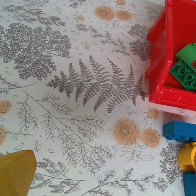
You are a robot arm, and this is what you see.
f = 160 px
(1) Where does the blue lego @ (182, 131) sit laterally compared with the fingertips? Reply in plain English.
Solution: It's 4 inches to the right.
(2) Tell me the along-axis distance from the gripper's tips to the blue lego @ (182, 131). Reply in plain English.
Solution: About 4 inches, forward only.
